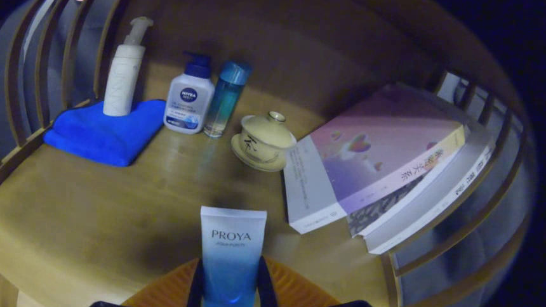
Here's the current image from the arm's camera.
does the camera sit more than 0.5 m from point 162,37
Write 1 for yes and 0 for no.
0

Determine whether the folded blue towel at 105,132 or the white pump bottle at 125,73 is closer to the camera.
The folded blue towel, by the look of it.

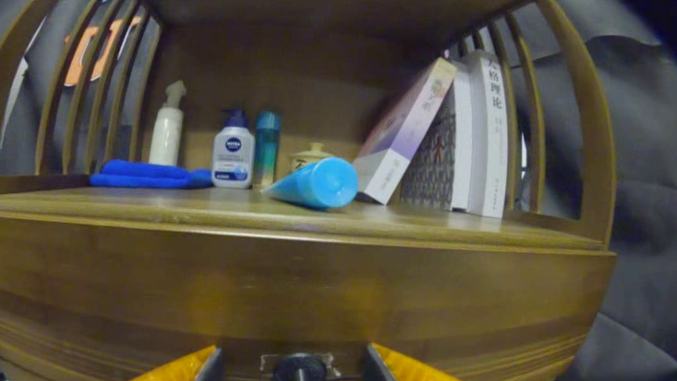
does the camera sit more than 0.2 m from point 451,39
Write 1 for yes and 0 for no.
1

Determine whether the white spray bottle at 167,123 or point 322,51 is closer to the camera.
The white spray bottle at 167,123, by the look of it.

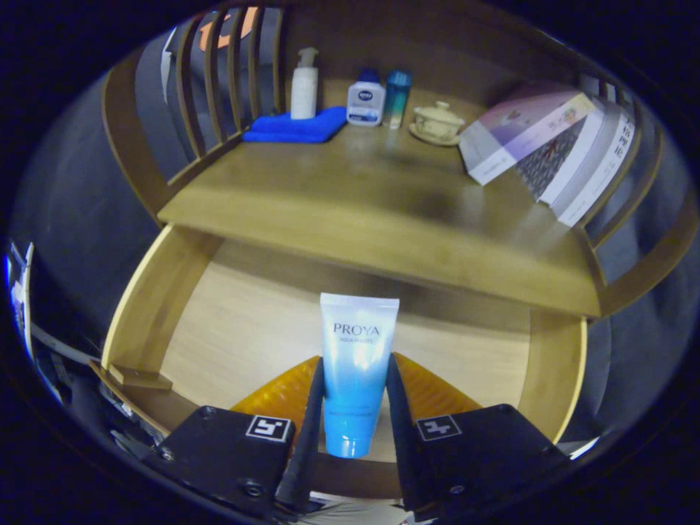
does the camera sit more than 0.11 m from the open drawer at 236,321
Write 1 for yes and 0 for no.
1

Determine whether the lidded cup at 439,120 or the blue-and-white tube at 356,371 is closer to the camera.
The blue-and-white tube, by the look of it.

